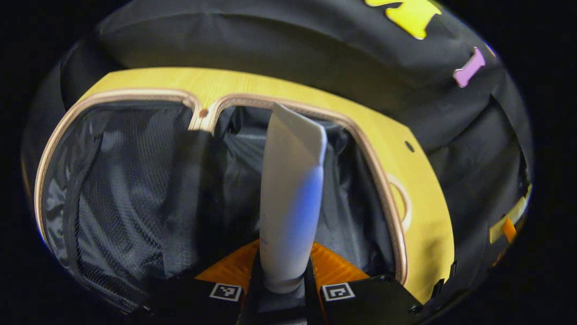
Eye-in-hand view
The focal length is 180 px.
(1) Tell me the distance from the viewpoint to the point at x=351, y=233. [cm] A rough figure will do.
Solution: 20 cm.
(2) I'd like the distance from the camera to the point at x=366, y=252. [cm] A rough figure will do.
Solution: It's roughly 18 cm from the lens.
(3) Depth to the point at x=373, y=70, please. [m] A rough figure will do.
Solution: Around 0.36 m.
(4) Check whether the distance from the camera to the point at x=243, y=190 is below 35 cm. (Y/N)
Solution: Y.
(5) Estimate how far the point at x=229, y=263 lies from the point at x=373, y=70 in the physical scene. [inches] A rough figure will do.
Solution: I'd say 21 in.
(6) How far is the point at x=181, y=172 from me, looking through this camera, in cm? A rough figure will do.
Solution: It's 12 cm away.
